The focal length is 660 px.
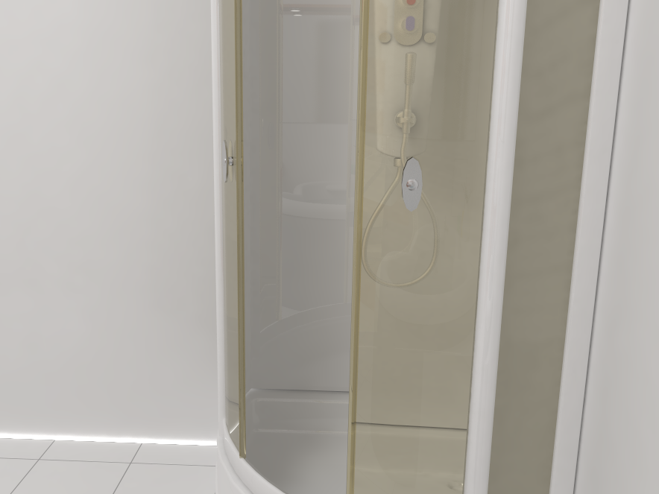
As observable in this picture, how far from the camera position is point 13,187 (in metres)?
2.27

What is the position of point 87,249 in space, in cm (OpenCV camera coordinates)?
(-86, 1, 232)

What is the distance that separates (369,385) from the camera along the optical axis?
1474 millimetres

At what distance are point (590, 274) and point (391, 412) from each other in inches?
20.3

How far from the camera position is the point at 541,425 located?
1.47 meters

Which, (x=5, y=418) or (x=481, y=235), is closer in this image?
(x=481, y=235)

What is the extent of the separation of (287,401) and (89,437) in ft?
2.60

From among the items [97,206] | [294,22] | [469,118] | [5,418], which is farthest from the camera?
[5,418]

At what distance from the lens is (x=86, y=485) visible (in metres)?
2.20

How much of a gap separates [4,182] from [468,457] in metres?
1.78

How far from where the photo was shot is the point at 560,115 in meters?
1.31

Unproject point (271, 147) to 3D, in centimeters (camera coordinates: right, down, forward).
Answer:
(-19, -33, 220)

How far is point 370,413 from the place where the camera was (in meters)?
1.49

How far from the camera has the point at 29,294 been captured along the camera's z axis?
2.36m

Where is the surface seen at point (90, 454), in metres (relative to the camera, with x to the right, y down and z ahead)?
(-0.87, 0.76, 2.39)

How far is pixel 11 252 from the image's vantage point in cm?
233

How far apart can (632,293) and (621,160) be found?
26cm

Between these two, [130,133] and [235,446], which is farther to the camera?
[130,133]

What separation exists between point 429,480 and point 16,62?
6.03ft

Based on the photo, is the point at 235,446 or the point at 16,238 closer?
the point at 235,446

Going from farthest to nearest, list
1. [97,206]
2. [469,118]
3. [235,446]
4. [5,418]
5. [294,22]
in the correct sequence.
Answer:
[5,418] > [97,206] > [294,22] > [235,446] > [469,118]

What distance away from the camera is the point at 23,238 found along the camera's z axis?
7.59 feet

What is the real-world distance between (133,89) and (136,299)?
29.0 inches
